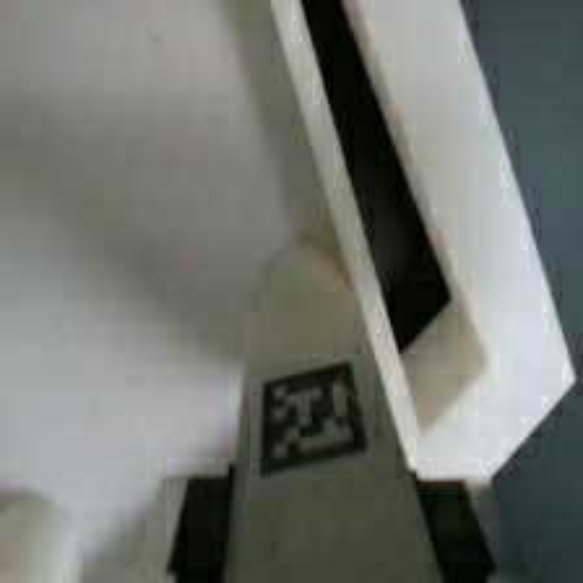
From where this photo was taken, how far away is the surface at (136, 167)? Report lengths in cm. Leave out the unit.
11.9
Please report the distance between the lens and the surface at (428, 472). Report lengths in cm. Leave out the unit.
12.1
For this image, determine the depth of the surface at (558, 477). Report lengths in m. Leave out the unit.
0.157
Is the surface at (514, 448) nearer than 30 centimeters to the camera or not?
Yes
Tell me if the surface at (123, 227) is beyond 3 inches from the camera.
Yes
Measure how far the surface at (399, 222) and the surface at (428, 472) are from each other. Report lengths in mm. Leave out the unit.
45
